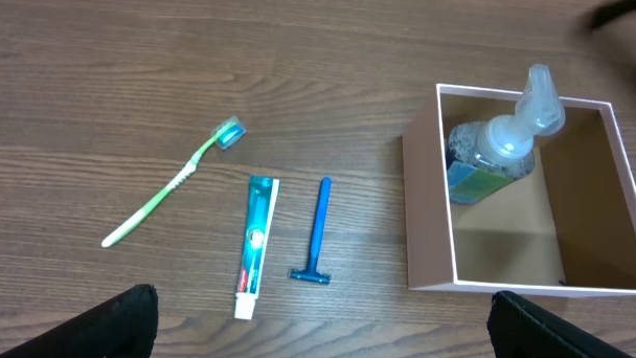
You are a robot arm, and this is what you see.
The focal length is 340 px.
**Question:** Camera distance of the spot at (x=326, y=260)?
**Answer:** 0.36 metres

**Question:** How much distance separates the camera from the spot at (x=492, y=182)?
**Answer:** 0.32 metres

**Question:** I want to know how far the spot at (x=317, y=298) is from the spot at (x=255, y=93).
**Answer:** 0.25 metres

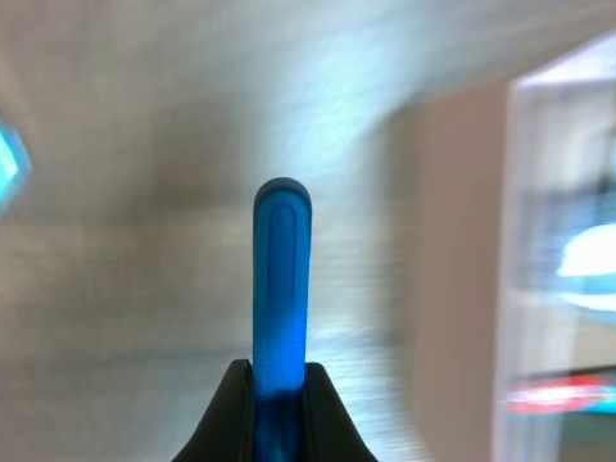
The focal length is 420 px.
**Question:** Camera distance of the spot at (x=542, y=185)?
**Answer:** 0.23 metres

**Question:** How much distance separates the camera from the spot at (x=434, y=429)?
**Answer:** 0.26 metres

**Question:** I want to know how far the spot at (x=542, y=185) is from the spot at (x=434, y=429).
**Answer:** 0.16 metres

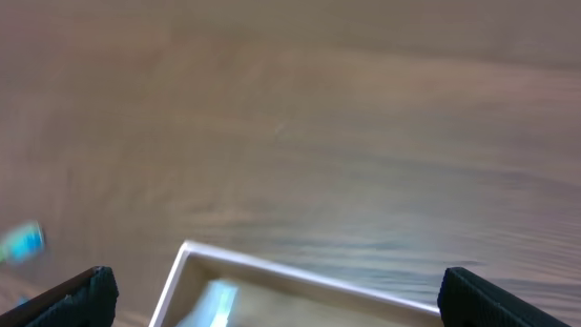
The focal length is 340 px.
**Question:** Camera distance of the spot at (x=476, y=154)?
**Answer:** 0.36 metres

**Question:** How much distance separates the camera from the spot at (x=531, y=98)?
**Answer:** 0.39 metres

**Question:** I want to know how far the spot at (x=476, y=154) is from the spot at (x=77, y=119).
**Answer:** 0.47 metres

